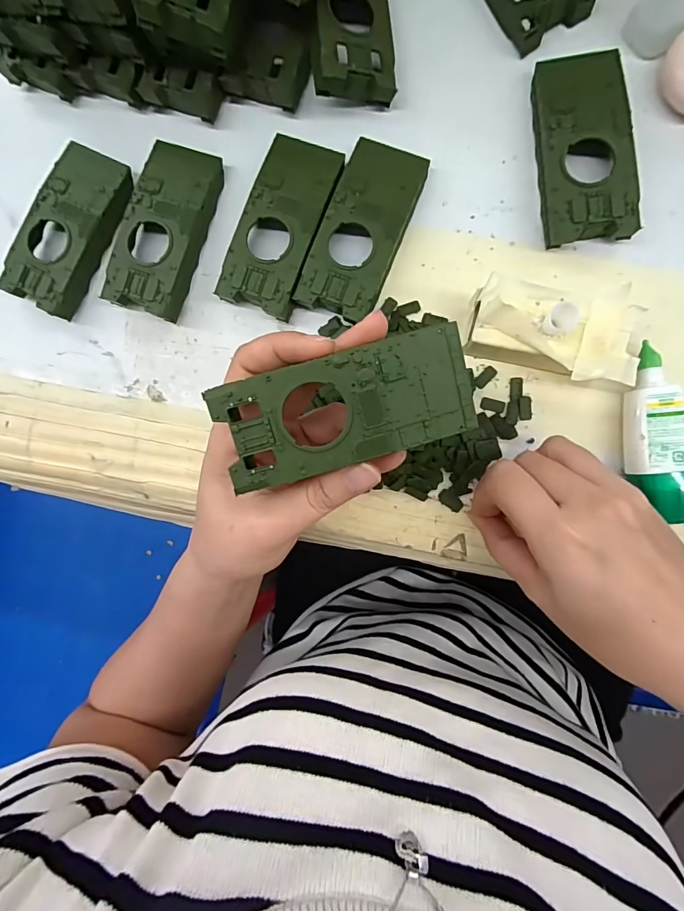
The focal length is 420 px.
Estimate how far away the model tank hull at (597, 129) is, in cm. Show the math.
Edges: (572, 55), (595, 239)
Real size ≈ 10.5 cm
Size in pixels = √((595 - 572)² + (239 - 55)²) = 185 px
Depth = focal length · real size / size in pixels = 420 · 10.5 / 185 = 23.8 cm
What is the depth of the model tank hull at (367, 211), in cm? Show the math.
Edges: (396, 148), (330, 311)
Real size ≈ 10.6 cm
Size in pixels = √((396 - 330)² + (311 - 148)²) = 176 px
Depth = focal length · real size / size in pixels = 420 · 10.6 / 176 = 25.3 cm
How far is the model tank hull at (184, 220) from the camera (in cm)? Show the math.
Edges: (189, 148), (136, 308)
Real size ≈ 10.6 cm
Size in pixels = √((189 - 136)² + (308 - 148)²) = 169 px
Depth = focal length · real size / size in pixels = 420 · 10.6 / 169 = 26.3 cm
